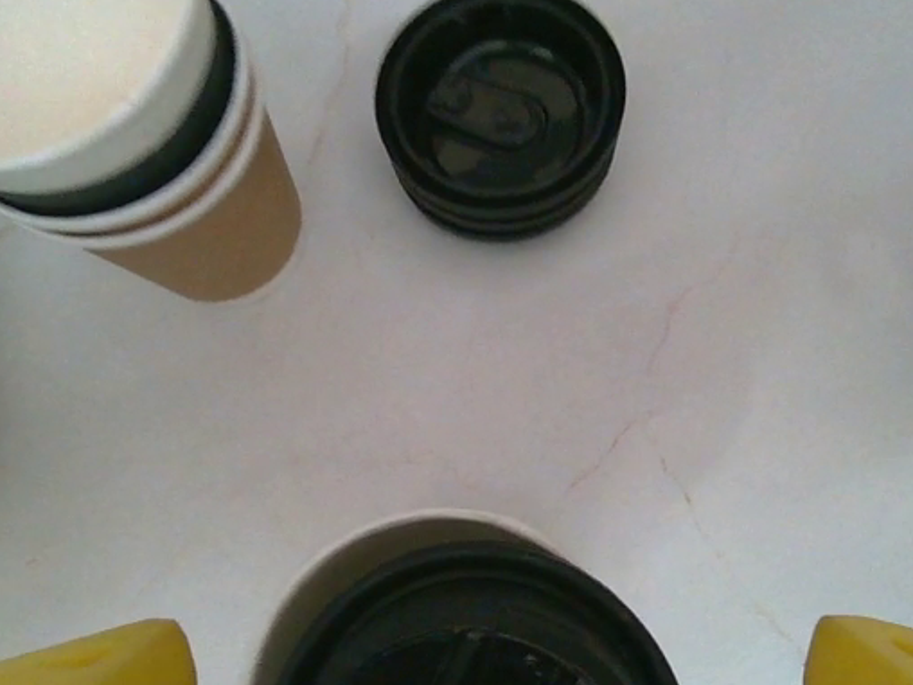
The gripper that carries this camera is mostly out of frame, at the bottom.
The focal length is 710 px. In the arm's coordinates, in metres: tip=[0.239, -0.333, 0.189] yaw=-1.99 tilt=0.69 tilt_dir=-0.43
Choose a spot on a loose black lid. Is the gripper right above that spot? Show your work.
Loose black lid: at (498, 106)
Going straight down, the gripper lands at: (497, 626)
Gap right in the picture ≈ 0.004 m
Gap up in the picture ≈ 0.180 m
Picture right, in the arm's axes = (cos(yaw), sin(yaw)) = (cos(-1.99), sin(-1.99)) = (-0.407, -0.913)
Picture up, in the arm's axes = (-sin(yaw), cos(yaw)) = (0.913, -0.407)
Move = gap right × picture right + gap up × picture up = 0.004 × (-0.407, -0.913) + 0.180 × (0.913, -0.407) = (0.163, -0.077) m
Target = tip + move = (0.239, -0.333) + (0.163, -0.077) = (0.402, -0.410) m
Distance to move = √(0.163² + (-0.077)²) = 0.180 m
Lined up (within 0.02 m)? 0.180 ≥ 0.02, so no
